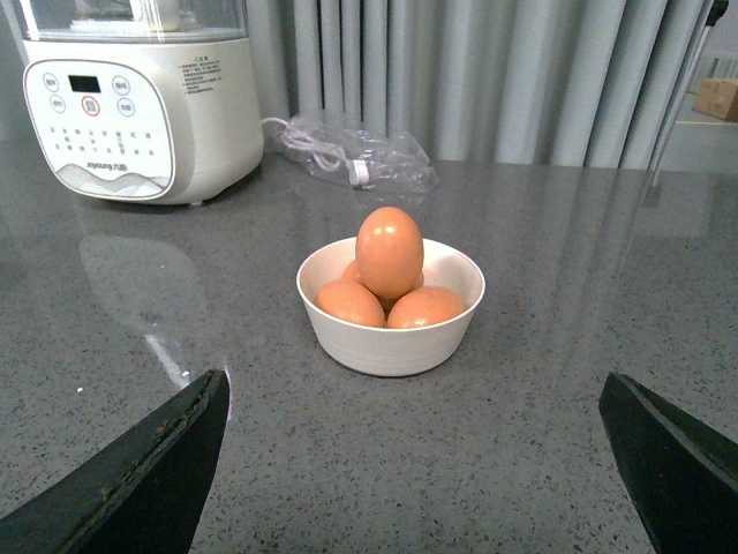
Give the pixel coordinates of a smooth orange-brown egg. (Use n/a if it's out of view.)
(389, 253)
For this image, determine the depth of the surface at (354, 197). A rough figure will do.
Around 54 centimeters.
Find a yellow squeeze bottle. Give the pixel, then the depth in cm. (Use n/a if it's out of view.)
n/a
Which is nearer to us in this shot, the surface at (420, 409) or the surface at (57, 187)?
The surface at (420, 409).
